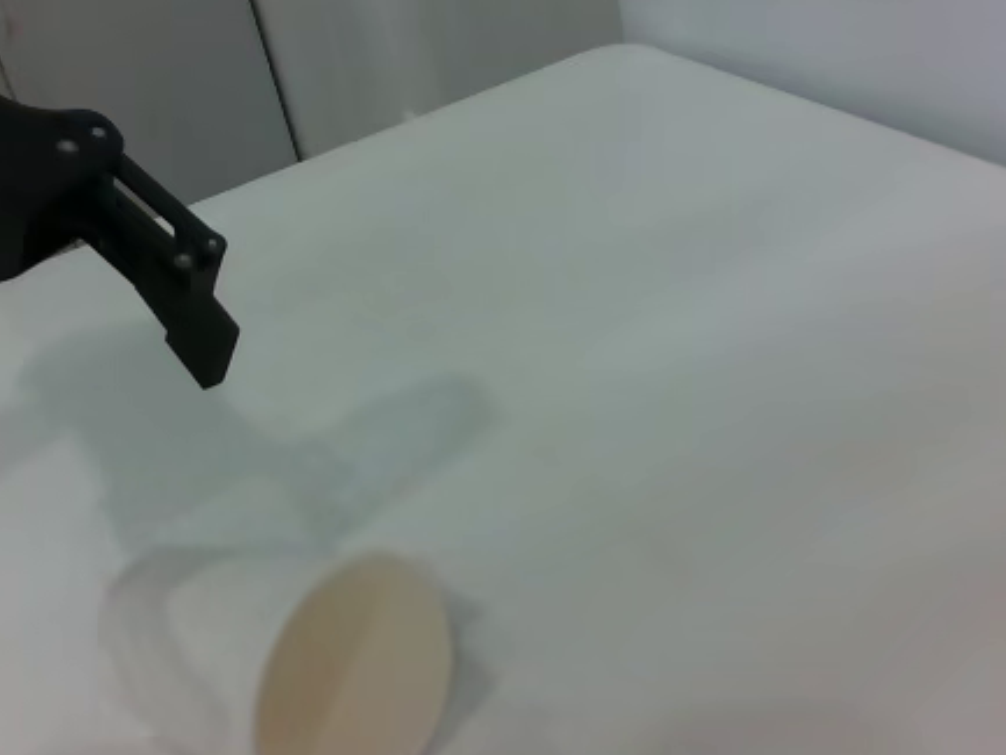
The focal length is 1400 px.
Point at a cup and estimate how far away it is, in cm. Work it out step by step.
Position in the image: (293, 670)
Edges: (125, 698), (446, 691)
Span in the image = √((446 − 125)² + (698 − 691)²) = 321 px
Actual span ≈ 10.5 cm
Depth = focal length × actual span ÷ span in the image = 1400 × 10.5 ÷ 321 = 45.8 cm
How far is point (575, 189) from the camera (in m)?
0.70
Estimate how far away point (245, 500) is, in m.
0.53
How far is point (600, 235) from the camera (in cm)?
65.4
